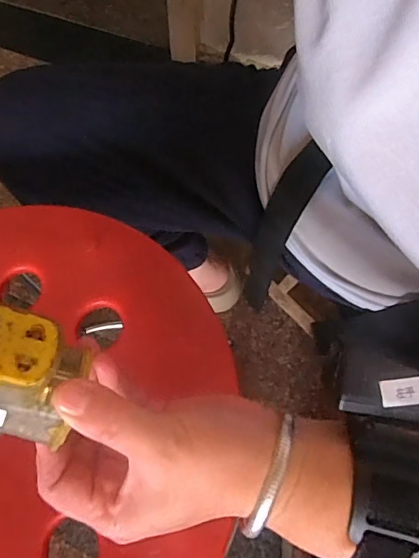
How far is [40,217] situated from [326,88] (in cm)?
24.2

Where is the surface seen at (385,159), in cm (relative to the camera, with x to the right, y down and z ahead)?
(8.2, -6.0, 21.9)

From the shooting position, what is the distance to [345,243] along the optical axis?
359 mm

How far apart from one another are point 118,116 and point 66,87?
58 mm

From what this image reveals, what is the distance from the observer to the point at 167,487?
232mm

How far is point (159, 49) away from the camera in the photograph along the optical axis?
1008 mm

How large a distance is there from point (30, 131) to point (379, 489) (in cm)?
36.4

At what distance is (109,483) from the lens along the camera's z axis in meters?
0.248

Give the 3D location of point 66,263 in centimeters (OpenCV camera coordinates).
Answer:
(-10.7, -1.7, 35.1)

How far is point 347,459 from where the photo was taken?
249 millimetres

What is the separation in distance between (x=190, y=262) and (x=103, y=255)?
0.312 metres

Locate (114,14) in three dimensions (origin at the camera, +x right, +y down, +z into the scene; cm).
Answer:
(-23.8, -66.1, 105.3)

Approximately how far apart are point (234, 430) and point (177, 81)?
34.6 centimetres

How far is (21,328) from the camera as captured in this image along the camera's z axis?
22.0cm

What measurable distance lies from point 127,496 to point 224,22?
72.1 cm

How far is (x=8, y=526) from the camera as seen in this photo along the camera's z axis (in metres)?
0.300

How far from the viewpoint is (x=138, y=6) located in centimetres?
105.2

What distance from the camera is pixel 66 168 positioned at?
0.424 meters
